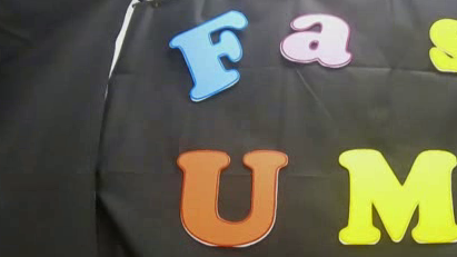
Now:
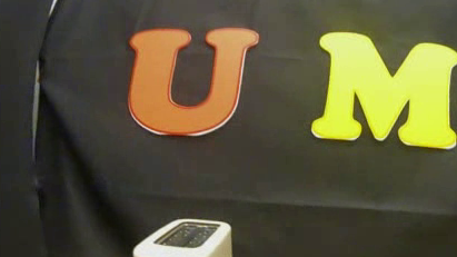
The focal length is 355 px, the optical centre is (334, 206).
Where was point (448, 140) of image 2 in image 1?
[454, 235]
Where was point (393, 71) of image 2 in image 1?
[402, 180]
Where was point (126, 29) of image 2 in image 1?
[171, 147]
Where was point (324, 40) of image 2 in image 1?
[342, 158]
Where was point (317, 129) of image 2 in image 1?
[343, 237]
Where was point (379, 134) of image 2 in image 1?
[396, 236]
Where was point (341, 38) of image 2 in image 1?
[357, 155]
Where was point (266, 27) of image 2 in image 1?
[293, 148]
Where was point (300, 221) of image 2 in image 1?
out of view
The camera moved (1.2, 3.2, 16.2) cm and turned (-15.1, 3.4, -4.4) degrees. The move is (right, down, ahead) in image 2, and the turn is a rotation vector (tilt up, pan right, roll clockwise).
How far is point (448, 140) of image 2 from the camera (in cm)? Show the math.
Same point in image 1: (454, 235)
Lens distortion: too large to triangulate
Estimated depth ~ 79.5 cm
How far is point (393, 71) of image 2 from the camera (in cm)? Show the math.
Same point in image 1: (402, 180)
Lens distortion: too large to triangulate
Estimated depth ~ 76.1 cm
